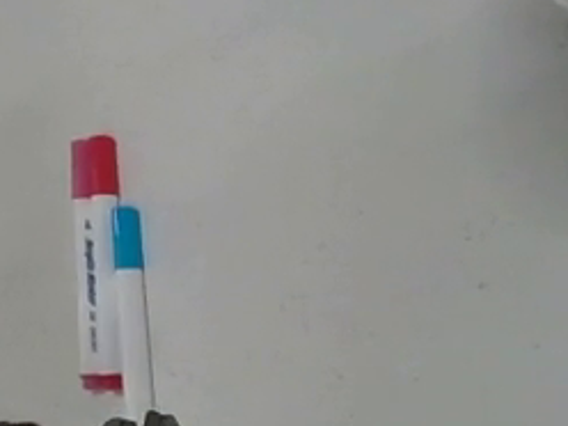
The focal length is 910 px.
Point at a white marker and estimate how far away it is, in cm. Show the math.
Location: (95, 156)
Endpoints: (94, 136), (99, 390)
Apparent size = √((99 − 94)² + (390 − 136)²) = 254 px
Actual size ≈ 12.3 cm
Depth = focal length × actual size ÷ apparent size = 910 × 12.3 ÷ 254 = 44.1 cm
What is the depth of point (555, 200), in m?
0.299
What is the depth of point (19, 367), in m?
0.480
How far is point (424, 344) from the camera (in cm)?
32.7
